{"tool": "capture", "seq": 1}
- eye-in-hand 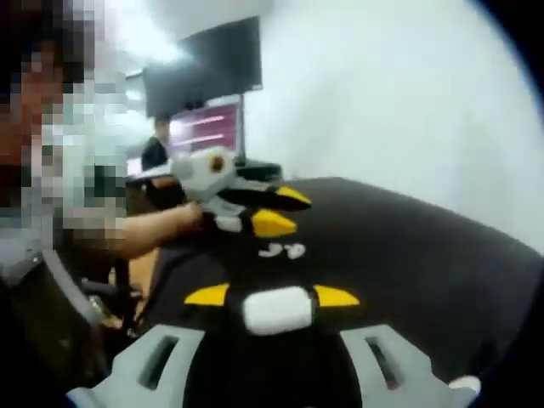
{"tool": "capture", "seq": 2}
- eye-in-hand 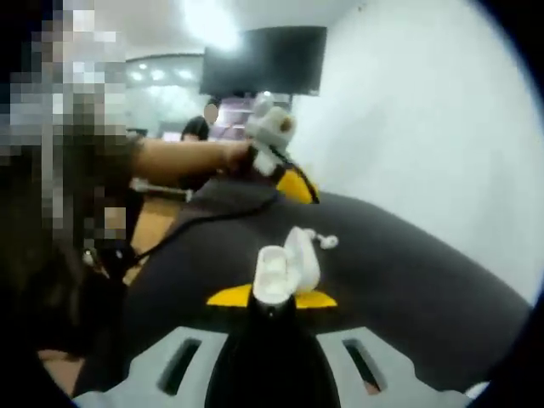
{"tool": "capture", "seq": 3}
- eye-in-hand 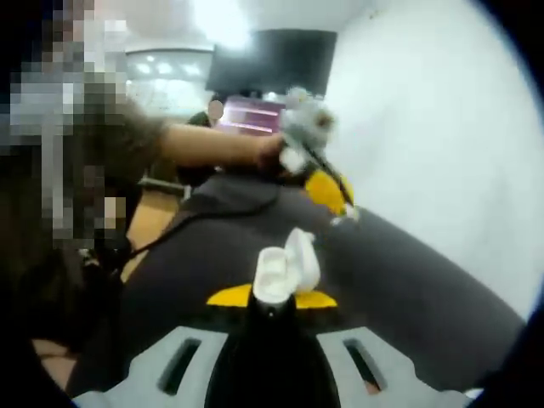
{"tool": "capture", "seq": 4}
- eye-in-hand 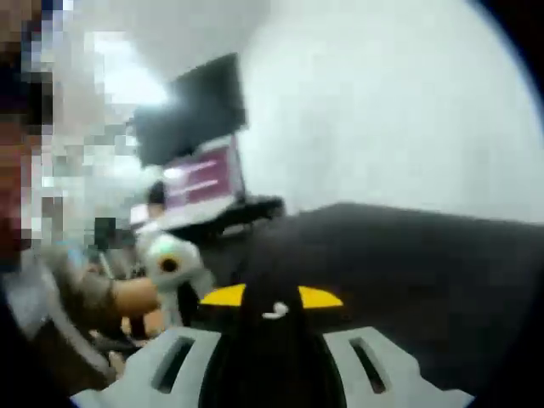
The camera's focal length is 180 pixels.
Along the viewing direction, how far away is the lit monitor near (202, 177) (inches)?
Around 29.2 inches.
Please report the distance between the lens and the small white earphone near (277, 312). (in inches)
Around 8.3 inches.
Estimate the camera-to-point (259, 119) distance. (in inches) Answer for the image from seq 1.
It's about 64.6 inches away.
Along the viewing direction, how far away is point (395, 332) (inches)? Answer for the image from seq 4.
Around 4.6 inches.
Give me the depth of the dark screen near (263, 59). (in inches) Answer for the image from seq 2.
Close to 23.6 inches.
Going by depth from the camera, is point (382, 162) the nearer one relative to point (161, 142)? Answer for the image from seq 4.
yes
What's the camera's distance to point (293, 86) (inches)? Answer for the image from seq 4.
Estimated at 33.7 inches.
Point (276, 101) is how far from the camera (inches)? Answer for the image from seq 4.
41.9 inches.
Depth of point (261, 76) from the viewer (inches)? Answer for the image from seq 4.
The depth is 44.6 inches.
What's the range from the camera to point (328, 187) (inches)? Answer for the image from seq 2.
The camera is 45.8 inches from point (328, 187).
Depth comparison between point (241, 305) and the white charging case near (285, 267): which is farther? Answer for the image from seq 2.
Probably the white charging case near (285, 267).
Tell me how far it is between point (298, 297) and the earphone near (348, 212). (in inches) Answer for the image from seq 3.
I get 4.0 inches.
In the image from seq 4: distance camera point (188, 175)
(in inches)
About 29.9 inches from the camera.
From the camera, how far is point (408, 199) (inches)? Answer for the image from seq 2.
That's 21.6 inches.
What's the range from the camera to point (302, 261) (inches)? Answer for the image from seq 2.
The camera is 3.7 inches from point (302, 261).
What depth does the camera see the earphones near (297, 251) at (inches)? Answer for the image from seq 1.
Approximately 9.2 inches.
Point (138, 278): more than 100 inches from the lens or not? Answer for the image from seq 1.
no
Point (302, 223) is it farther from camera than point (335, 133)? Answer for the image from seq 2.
no
